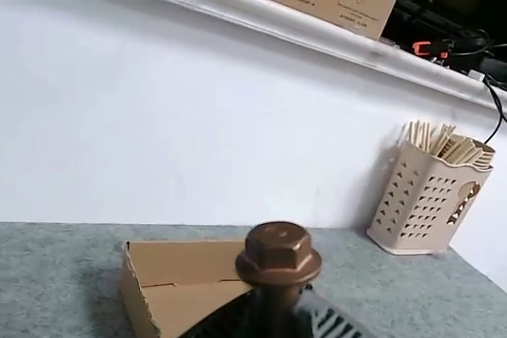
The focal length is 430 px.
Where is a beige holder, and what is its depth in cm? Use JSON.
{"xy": [427, 208], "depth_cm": 61.7}
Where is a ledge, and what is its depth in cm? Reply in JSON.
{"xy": [371, 51], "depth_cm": 49.2}
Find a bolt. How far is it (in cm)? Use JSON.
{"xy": [277, 259], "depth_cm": 10.9}
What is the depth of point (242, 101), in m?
0.481
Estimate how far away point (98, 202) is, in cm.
46.4
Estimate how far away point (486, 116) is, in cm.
69.1
